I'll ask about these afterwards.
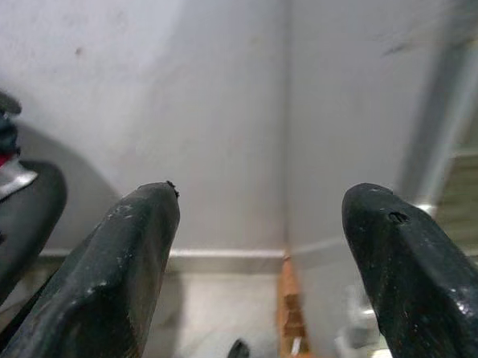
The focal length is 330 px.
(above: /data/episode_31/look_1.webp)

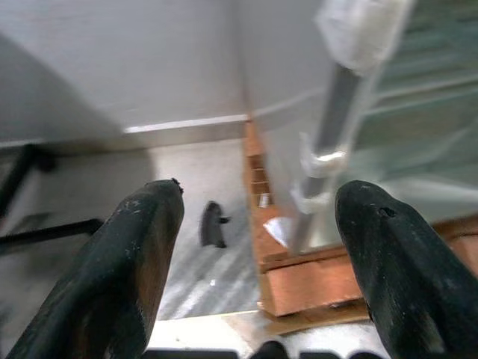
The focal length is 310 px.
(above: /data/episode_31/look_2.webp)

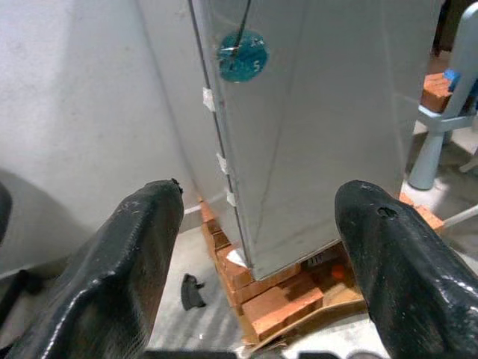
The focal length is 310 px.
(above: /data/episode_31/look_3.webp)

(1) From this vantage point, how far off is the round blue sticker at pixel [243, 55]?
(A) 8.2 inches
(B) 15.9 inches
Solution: (B)
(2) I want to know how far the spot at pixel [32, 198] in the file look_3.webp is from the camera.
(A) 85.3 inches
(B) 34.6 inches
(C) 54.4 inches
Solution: (B)
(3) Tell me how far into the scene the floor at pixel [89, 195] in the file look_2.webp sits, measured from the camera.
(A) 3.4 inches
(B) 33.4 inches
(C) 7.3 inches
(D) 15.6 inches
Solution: (B)
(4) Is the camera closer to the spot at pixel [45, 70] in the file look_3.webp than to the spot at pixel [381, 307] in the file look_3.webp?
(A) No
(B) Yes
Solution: (A)
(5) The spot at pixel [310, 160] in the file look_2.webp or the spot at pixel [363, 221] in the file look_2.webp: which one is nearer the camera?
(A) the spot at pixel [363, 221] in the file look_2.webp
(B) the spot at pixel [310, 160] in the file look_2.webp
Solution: (A)
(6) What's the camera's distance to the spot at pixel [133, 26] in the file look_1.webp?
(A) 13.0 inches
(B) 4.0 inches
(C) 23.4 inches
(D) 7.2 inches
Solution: (C)
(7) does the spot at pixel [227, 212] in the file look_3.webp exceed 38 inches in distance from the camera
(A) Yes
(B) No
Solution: (B)
